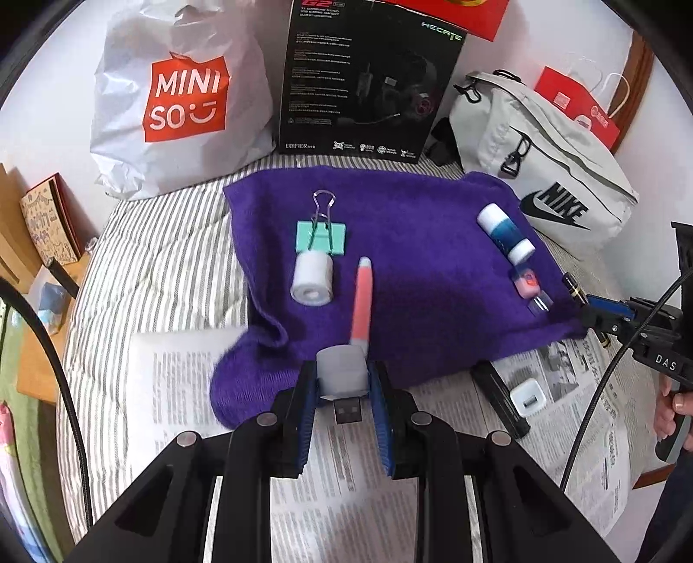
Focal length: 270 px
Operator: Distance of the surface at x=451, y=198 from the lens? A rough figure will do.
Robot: Approximately 0.29 meters.
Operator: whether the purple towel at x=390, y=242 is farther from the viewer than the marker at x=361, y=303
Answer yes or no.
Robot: yes
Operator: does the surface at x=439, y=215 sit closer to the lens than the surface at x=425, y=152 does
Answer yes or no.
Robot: yes
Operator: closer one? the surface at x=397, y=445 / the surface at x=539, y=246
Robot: The surface at x=397, y=445, I think.
